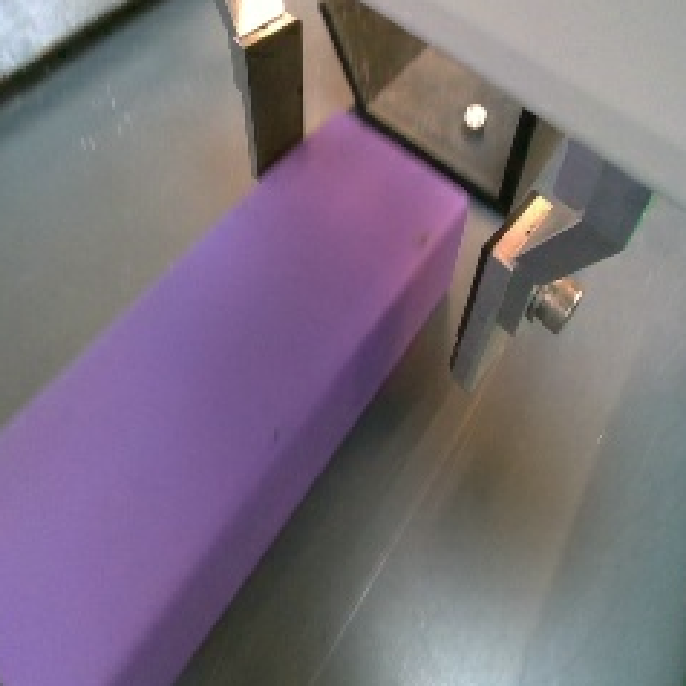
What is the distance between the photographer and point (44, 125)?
0.218 metres

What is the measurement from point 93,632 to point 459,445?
108 mm

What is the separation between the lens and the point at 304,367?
12.0 cm

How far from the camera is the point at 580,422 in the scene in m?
0.152

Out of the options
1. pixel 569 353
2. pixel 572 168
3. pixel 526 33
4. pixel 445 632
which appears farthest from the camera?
pixel 569 353

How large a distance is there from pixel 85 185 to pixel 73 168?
1.2cm

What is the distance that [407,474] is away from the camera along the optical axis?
0.474 ft

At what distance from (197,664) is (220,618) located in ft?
0.033

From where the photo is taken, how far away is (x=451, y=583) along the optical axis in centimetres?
13.1

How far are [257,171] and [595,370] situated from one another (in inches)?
5.27

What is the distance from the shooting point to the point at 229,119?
0.220 meters

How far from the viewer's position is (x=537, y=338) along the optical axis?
16.7 centimetres

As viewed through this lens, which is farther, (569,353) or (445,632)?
(569,353)

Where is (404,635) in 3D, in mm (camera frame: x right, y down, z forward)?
(17, 61, 125)

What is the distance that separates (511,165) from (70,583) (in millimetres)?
174

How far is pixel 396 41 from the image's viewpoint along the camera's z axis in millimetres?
222

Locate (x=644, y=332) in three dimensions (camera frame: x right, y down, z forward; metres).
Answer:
(0.112, -0.003, 0.168)

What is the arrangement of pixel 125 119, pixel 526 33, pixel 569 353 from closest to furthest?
pixel 526 33 → pixel 569 353 → pixel 125 119

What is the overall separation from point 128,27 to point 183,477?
0.776ft

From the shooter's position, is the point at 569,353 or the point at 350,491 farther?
the point at 569,353

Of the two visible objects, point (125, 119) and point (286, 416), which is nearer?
point (286, 416)

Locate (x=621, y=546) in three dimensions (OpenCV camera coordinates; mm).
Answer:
(83, 46, 135)

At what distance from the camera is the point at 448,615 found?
0.417ft
